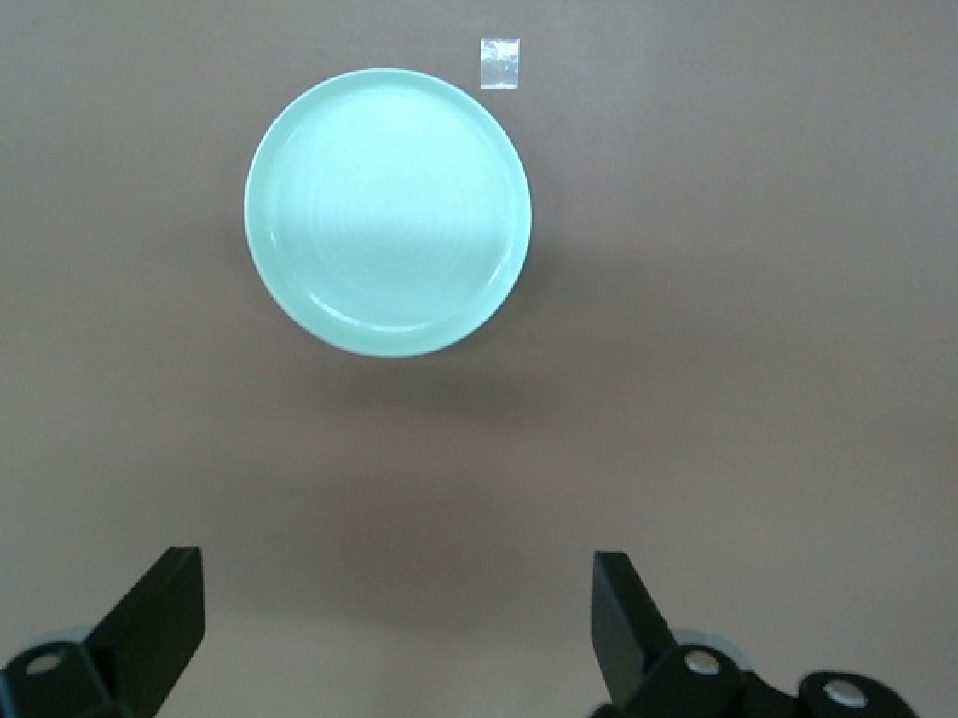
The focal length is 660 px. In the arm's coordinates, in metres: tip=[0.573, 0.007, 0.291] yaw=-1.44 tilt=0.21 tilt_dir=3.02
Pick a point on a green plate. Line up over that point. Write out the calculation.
Green plate: at (389, 198)
Where the gripper would land: (448, 281)
Error right in the picture: about -0.038 m
Error up in the picture: about 0.056 m
Picture right, in the arm's axes = (cos(yaw), sin(yaw)) = (cos(-1.44), sin(-1.44)) = (0.130, -0.991)
Picture up, in the arm's axes = (-sin(yaw), cos(yaw)) = (0.991, 0.130)
Move = error right * picture right + error up * picture up = -0.038 * (0.130, -0.991) + 0.056 * (0.991, 0.130) = (0.051, 0.045) m
Goal = tip + move = (0.573, 0.007) + (0.051, 0.045) = (0.624, 0.052) m
Length of the move = sqrt(0.051^2 + 0.045^2) = 0.068 m
Already lined up (within 0.02 m)? 0.068 >= 0.02, so no
